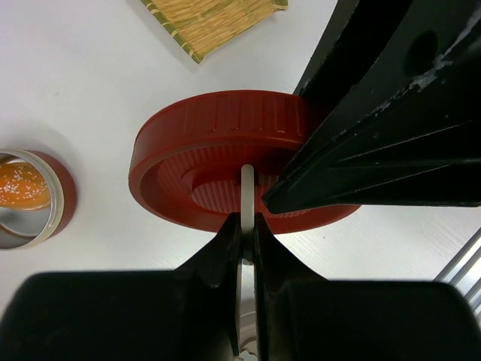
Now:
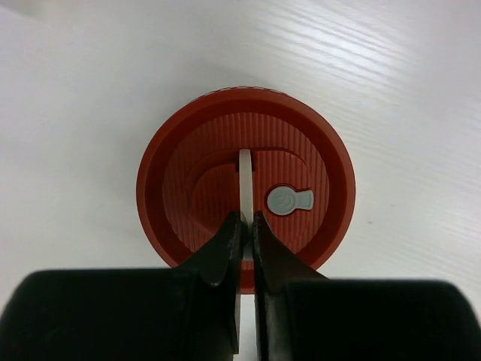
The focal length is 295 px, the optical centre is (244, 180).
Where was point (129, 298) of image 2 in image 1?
on the gripper
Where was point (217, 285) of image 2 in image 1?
on the gripper
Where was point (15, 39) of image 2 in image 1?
[177, 80]
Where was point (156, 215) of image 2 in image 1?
moved
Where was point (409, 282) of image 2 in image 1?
on the gripper
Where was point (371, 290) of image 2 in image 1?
on the gripper
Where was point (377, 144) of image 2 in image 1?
hidden
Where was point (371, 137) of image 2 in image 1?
hidden
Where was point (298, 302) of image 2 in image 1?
on the gripper
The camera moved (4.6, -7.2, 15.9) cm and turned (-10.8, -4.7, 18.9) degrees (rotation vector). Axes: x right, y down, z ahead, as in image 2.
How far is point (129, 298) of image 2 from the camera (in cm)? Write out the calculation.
Match in image 1: it moves with the camera, so can't triangulate
Estimated depth ≈ 3.2 cm
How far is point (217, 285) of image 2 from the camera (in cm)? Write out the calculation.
Match in image 1: it moves with the camera, so can't triangulate
Estimated depth ≈ 4.0 cm
